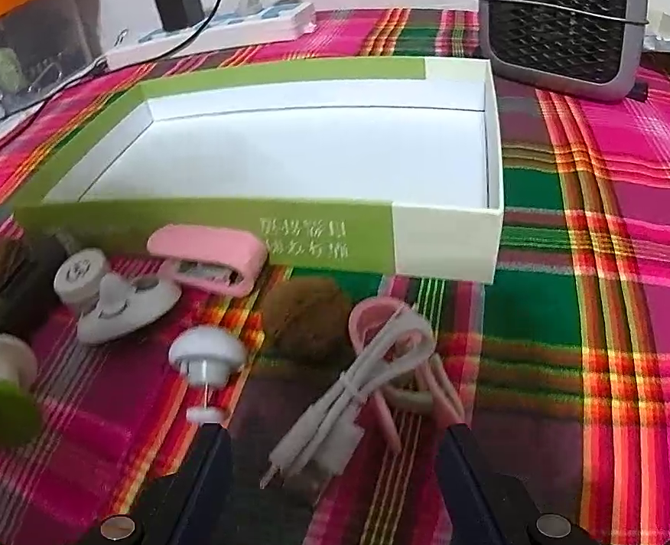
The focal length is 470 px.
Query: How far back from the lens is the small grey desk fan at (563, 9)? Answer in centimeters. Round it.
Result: 24 centimeters
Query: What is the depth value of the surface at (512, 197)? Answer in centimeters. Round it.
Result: 21 centimeters
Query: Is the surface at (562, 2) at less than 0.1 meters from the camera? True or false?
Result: false
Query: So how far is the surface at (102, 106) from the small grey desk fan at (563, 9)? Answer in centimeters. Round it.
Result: 40 centimeters
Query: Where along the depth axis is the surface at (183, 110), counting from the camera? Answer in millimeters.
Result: 314 millimeters
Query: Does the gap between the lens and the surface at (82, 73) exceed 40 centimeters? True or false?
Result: true
